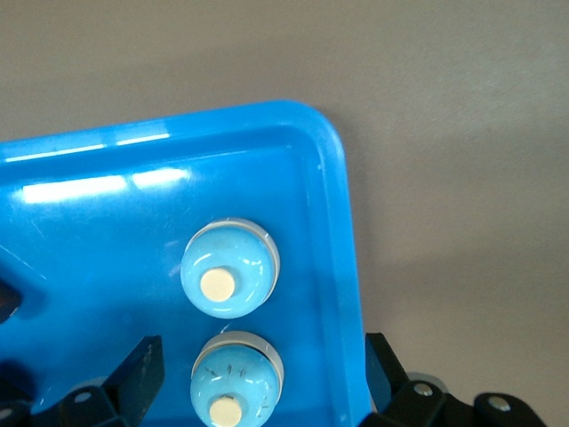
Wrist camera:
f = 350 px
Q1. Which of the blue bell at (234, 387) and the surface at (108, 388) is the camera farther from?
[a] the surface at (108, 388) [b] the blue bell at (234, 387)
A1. [b] the blue bell at (234, 387)

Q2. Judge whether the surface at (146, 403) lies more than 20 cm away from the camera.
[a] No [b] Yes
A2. [a] No

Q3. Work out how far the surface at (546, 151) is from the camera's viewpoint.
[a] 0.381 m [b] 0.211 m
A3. [b] 0.211 m

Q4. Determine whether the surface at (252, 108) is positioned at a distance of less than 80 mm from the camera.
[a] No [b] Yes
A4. [a] No

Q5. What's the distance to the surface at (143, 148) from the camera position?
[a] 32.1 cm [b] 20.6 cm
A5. [b] 20.6 cm

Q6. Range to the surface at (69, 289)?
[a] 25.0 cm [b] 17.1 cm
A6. [a] 25.0 cm

